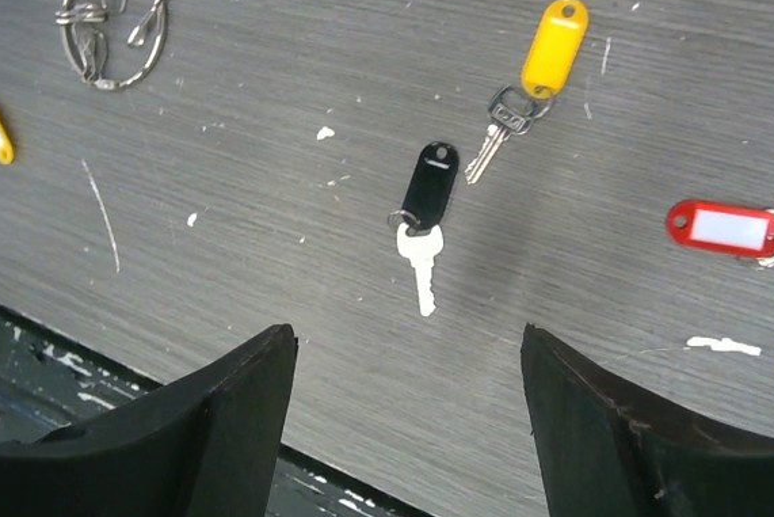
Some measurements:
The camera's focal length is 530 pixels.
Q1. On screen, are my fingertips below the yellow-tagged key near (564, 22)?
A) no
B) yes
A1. B)

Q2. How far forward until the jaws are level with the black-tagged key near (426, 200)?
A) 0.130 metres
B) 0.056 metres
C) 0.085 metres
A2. A)

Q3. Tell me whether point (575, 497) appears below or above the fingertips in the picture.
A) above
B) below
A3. B)

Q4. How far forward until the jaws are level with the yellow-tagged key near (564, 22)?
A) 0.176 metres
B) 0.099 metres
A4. A)

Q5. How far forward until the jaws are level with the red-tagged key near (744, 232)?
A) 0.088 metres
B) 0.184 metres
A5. A)

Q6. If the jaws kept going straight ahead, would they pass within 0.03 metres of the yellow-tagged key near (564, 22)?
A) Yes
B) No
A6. B)

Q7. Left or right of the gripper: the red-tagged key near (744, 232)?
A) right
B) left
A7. A)

